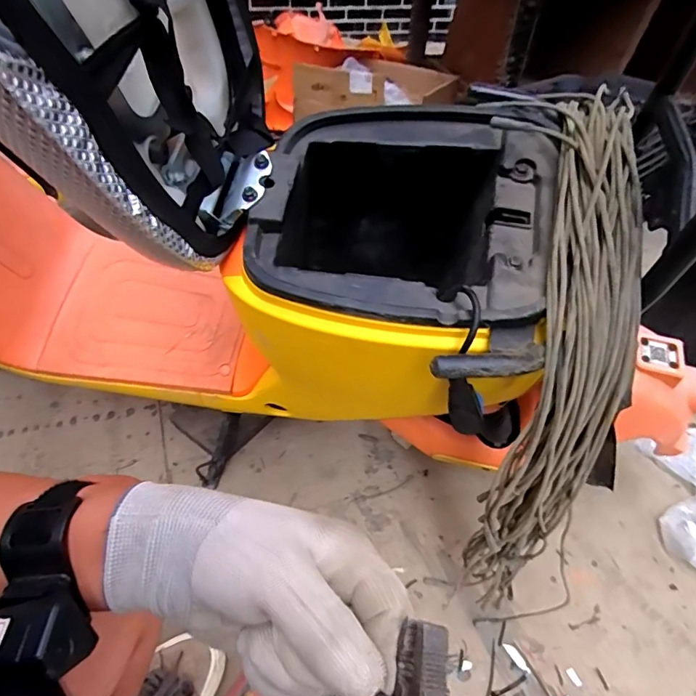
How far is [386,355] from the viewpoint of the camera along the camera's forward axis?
431mm

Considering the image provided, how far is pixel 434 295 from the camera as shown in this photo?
42.4 cm

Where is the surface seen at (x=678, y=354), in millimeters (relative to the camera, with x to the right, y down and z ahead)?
(420, 10, 617)

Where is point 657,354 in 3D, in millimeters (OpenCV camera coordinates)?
(393, 9, 616)

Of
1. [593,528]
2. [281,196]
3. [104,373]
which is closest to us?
[281,196]

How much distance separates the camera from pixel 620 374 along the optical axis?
389mm

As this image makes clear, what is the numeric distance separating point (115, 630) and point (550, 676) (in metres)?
0.648

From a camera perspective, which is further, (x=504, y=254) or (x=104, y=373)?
(x=104, y=373)

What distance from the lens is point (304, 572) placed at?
0.645 ft

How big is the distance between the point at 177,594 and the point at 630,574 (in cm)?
84.1

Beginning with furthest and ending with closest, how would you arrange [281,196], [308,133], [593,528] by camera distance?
[593,528] → [308,133] → [281,196]

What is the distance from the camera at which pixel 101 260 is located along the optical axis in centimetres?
79.5

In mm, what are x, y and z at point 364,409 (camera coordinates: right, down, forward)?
(20, 81, 614)

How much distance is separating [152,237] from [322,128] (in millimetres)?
256

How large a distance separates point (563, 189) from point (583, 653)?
26.56 inches

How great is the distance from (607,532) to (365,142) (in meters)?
0.790

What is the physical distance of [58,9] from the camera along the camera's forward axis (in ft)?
1.090

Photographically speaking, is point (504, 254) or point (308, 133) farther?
point (308, 133)

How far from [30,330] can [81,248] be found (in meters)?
0.159

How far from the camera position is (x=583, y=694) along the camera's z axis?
66.0cm

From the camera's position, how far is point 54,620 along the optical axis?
205 millimetres

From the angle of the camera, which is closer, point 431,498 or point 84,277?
point 84,277

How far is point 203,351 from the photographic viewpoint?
2.442 feet
